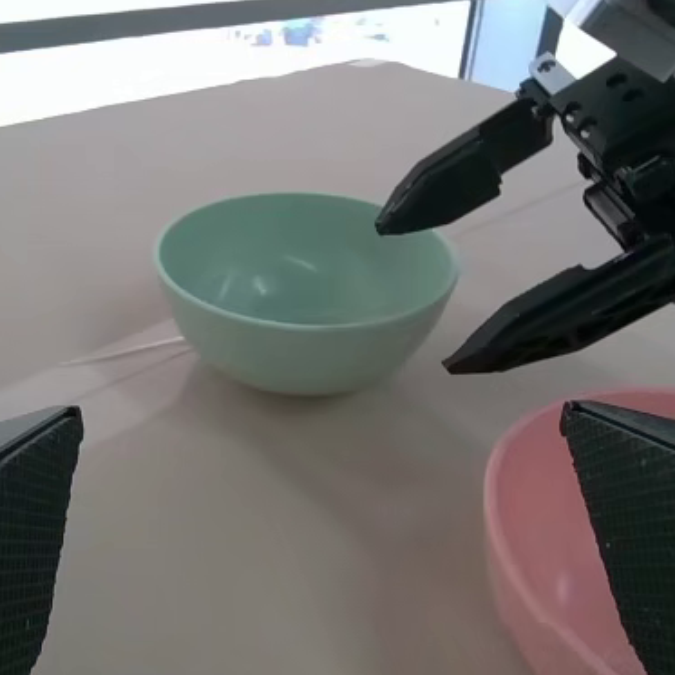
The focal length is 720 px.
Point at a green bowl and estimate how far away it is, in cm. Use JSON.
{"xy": [295, 299], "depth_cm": 38.9}
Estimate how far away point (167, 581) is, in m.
0.244
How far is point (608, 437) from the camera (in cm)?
9.2
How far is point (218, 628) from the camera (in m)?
0.228
